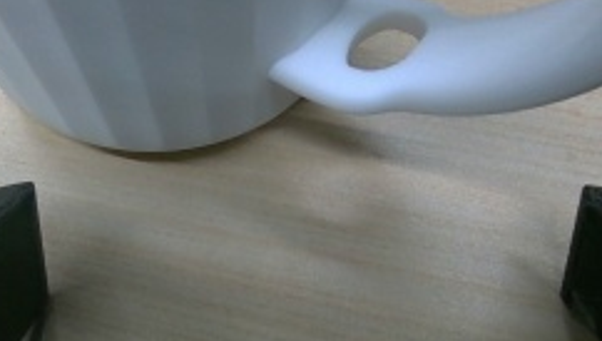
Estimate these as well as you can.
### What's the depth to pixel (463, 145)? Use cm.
11.7

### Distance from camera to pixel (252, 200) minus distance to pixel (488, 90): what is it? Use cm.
3.4

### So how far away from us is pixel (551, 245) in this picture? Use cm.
10.9

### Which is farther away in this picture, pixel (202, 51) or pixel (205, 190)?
pixel (205, 190)

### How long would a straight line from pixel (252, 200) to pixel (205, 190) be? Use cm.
1.0

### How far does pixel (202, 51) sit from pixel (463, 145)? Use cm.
6.3

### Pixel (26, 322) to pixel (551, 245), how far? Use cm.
9.4

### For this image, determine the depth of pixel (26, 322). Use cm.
7.5

